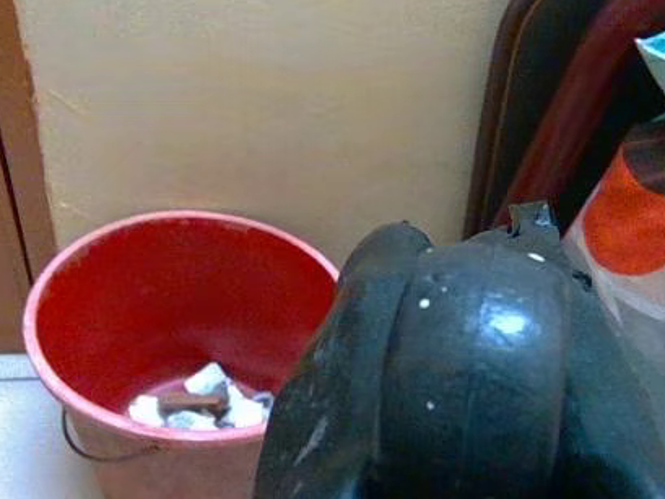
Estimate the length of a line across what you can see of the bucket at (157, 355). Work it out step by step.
Actual size: about 30.1 cm
Edges: (103, 492), (215, 213)
Size in pixels = sqrt((215 - 103)^2 + (492 - 213)^2) = 301 px
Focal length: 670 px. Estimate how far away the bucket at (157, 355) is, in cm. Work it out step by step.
Depth = focal length * actual size / size in pixels = 670 * 30.1 / 301 = 67.0 cm
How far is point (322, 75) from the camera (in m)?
0.635
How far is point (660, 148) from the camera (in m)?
0.505
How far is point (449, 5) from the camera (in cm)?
60.9
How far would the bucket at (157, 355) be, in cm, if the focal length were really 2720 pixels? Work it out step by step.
Depth = focal length * actual size / size in pixels = 2720 * 30.1 / 301 = 272.0 cm
